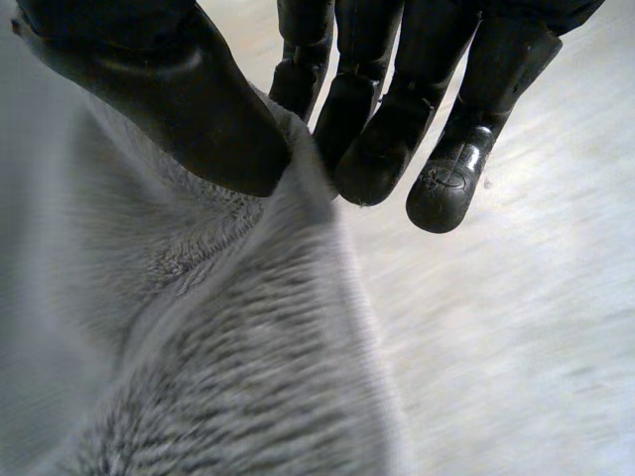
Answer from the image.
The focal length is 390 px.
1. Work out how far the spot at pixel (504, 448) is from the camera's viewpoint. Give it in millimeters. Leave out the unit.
516
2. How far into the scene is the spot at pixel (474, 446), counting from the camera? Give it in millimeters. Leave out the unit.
513
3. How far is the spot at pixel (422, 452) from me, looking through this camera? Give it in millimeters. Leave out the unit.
526
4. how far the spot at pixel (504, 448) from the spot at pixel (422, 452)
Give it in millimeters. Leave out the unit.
108
